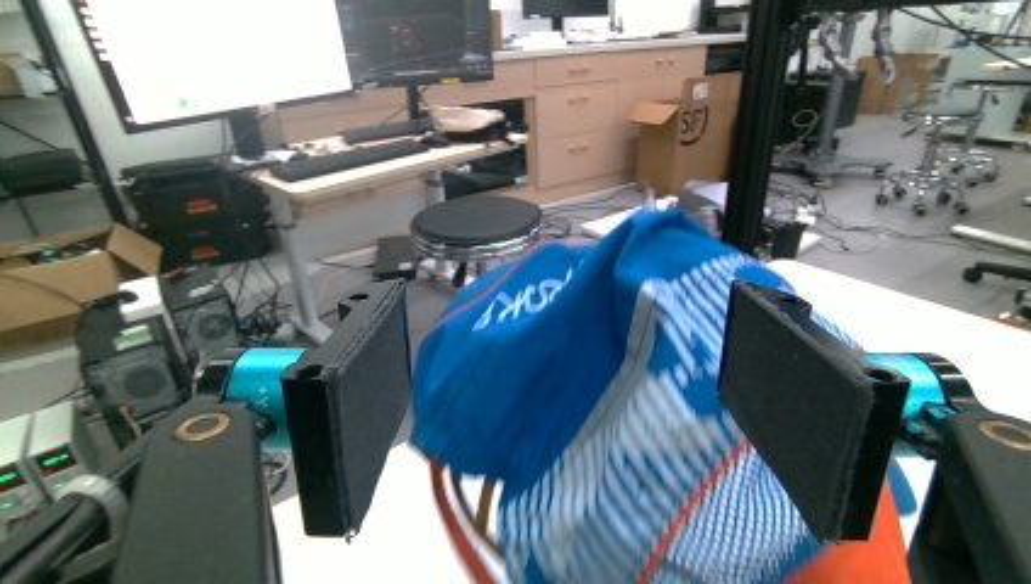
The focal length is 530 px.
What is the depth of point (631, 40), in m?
3.006
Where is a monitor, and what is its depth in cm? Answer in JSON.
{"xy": [203, 59], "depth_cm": 131.5}
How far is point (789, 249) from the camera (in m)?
2.158
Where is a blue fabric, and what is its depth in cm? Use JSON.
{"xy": [567, 405], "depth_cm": 15.6}
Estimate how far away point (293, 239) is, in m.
1.640
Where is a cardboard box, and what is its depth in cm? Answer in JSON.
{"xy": [684, 142], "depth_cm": 290.0}
